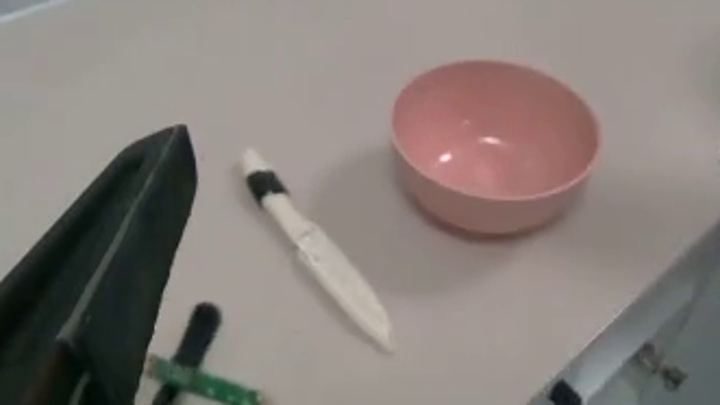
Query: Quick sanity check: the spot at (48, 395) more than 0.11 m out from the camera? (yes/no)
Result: No.
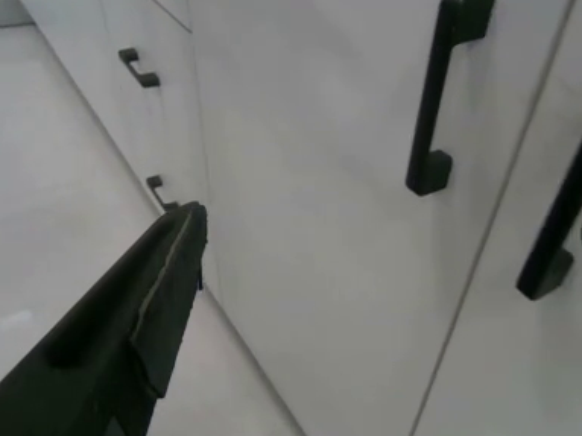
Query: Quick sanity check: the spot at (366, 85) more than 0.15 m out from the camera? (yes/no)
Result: Yes.
